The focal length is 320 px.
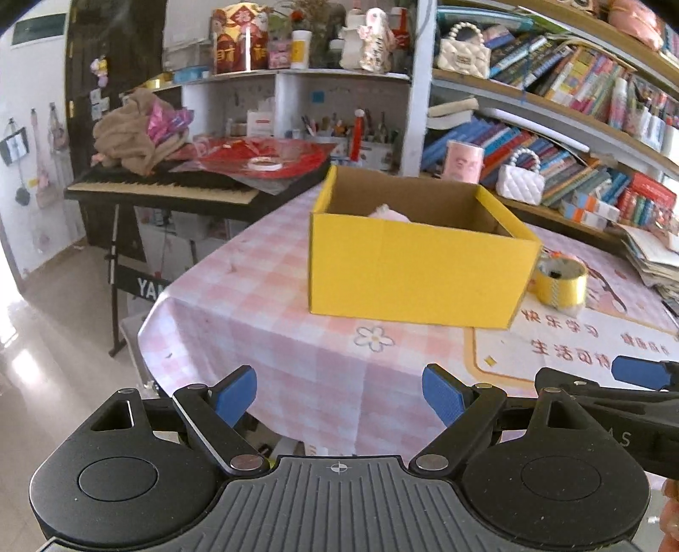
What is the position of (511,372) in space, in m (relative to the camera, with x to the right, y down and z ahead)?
(0.180, 0.084, 0.293)

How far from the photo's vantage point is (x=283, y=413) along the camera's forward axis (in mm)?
398

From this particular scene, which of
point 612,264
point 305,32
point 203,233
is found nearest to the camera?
point 612,264

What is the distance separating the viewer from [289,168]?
679 millimetres

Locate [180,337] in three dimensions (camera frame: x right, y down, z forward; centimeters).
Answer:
(-22.3, 6.2, 39.7)

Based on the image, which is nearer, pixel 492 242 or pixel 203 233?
pixel 492 242

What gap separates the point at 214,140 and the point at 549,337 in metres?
1.005

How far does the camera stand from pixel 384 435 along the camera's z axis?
349 mm

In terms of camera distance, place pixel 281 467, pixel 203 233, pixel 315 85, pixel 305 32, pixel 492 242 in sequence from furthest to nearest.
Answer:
1. pixel 203 233
2. pixel 315 85
3. pixel 305 32
4. pixel 492 242
5. pixel 281 467

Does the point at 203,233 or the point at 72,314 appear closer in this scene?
the point at 203,233

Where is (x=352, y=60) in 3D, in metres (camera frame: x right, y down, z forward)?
(0.027, -0.545, 0.598)

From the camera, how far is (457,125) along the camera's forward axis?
2.372 ft

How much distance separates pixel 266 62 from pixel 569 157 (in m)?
0.941

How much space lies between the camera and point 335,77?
888 millimetres

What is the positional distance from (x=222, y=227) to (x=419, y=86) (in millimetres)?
854

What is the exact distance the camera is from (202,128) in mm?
1011

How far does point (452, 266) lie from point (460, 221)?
0.222 m

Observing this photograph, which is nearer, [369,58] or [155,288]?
[369,58]

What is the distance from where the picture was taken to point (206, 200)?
629 mm

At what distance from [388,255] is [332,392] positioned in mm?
160

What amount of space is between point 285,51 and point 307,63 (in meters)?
0.088

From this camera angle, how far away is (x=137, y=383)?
1058 millimetres

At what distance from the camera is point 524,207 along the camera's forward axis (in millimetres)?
700
